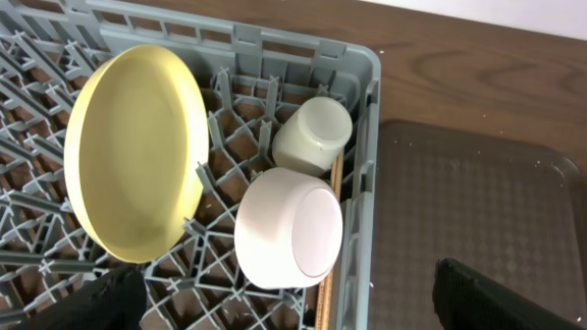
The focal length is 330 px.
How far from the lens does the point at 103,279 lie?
0.255 ft

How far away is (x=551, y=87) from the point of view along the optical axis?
50.3 centimetres

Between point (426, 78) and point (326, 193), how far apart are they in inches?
10.95

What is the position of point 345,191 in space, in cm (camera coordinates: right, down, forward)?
(6.0, 3.1, 38.6)

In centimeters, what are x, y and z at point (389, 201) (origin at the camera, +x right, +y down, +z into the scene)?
(12.0, 4.5, 41.7)

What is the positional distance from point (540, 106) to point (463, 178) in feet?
0.60

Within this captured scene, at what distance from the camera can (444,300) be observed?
0.301 feet

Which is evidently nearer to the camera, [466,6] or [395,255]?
[395,255]

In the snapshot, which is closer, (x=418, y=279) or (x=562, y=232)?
(x=418, y=279)

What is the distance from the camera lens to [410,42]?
0.50 metres

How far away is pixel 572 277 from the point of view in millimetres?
412

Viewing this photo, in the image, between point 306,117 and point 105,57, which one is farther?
point 105,57

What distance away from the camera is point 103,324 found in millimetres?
75

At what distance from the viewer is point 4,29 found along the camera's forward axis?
39.5 cm

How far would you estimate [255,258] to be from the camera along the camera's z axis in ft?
0.92

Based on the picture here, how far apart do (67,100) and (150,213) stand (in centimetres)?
15.5

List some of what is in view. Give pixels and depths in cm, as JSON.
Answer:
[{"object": "yellow plate", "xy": [137, 152], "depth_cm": 28.9}, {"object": "white bowl", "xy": [288, 227], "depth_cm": 27.2}, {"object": "small white cup", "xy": [312, 135], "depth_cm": 31.8}]

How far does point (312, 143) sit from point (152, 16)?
0.22 meters
